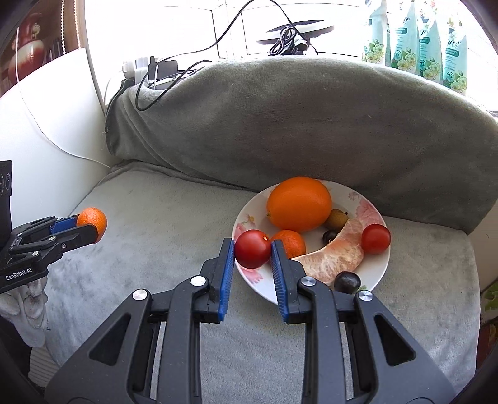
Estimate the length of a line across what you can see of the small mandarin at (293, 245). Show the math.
Actual span ≈ 3.5 cm
Endpoints: (278, 231), (303, 254)
Span in the image = √((303 − 278)² + (254 − 231)²) = 34 px
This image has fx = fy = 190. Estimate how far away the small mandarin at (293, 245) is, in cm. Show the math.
Distance = focal length × actual span ÷ span in the image = 190 × 3.5 ÷ 34 = 19.6 cm
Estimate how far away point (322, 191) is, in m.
0.198
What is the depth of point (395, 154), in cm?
17.0
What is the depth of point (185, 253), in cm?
23.2
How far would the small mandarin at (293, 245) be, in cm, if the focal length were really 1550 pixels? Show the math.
Distance = focal length × actual span ÷ span in the image = 1550 × 3.5 ÷ 34 = 159.6 cm
